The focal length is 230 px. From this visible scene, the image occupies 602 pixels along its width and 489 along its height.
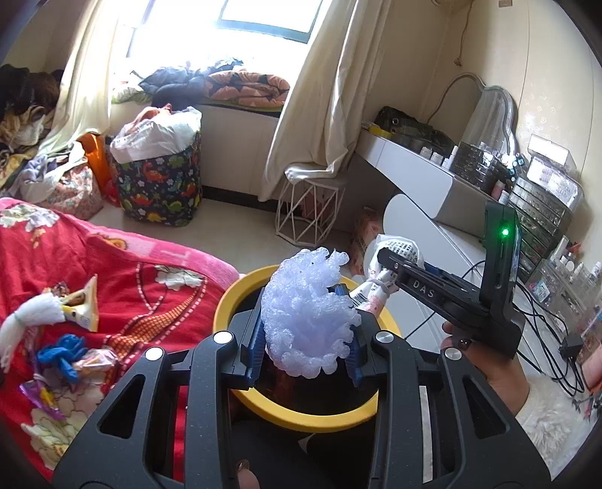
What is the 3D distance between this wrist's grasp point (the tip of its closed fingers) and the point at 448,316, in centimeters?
11.3

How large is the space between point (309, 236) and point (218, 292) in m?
1.120

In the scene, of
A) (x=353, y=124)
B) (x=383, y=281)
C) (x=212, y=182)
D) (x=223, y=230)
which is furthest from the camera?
(x=212, y=182)

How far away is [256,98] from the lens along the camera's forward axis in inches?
46.48

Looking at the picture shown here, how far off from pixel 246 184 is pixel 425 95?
1.393m

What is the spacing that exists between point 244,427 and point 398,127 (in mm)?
1386

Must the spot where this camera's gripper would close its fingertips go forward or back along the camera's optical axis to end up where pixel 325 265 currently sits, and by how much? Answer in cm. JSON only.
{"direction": "back", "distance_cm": 3.2}

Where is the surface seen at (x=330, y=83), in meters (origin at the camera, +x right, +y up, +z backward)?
(0.155, 0.811, -1.002)

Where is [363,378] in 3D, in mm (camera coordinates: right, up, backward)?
(20, -45, -63)

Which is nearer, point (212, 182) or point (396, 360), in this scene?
point (396, 360)

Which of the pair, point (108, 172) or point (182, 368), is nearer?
point (182, 368)

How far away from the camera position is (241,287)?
322 mm

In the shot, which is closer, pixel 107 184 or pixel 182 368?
pixel 182 368

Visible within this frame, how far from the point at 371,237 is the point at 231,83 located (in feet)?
3.990

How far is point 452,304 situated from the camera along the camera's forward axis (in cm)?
14.0

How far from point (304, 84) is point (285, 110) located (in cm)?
18.0

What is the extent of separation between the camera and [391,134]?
3.700 ft

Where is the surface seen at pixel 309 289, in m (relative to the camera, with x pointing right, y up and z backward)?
(0.003, -0.020, -0.091)

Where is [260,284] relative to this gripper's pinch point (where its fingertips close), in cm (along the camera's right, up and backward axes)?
(-6.2, -3.6, -22.1)

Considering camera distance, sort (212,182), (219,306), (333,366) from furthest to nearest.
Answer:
(212,182), (219,306), (333,366)

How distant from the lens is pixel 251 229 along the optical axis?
4.521 ft

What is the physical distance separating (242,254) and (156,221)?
532mm

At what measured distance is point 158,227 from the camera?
1.126 m

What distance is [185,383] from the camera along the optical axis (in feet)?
0.200

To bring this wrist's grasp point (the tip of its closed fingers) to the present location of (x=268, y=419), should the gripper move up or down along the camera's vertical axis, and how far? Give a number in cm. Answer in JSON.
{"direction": "down", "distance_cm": 14.6}

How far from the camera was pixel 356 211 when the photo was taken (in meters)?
1.575

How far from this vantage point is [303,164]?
1240 millimetres
